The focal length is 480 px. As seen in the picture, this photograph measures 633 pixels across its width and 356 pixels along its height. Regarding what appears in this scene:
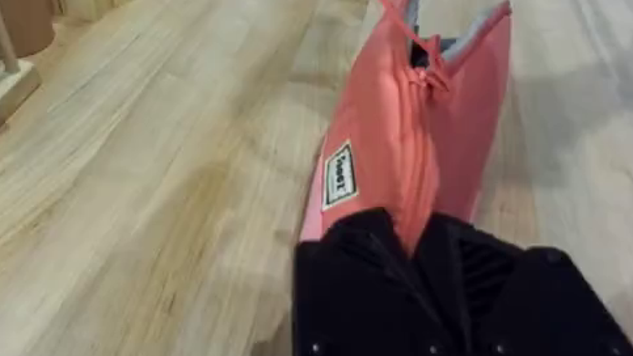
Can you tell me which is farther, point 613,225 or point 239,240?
point 613,225

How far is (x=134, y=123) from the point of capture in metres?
0.304

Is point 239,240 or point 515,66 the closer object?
point 239,240

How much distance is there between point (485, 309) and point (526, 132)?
0.918ft

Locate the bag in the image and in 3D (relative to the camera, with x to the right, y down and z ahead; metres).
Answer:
(342, 174), at (0.012, -0.002, 0.232)

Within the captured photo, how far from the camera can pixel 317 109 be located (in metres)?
0.346

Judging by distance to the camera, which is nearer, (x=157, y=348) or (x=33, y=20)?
(x=157, y=348)

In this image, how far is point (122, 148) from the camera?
0.945ft

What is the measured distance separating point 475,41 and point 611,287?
0.160 metres

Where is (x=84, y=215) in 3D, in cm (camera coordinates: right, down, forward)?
(-12.6, 2.0, 25.0)

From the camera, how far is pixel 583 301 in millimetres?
119

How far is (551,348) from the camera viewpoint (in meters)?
0.106

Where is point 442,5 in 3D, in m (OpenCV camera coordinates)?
(0.126, -0.174, 0.494)

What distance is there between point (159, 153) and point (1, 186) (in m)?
0.087

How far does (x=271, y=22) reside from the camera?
41.8cm

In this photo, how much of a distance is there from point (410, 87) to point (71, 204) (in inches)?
7.42

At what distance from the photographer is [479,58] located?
25.1cm

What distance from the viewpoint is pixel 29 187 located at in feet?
0.840
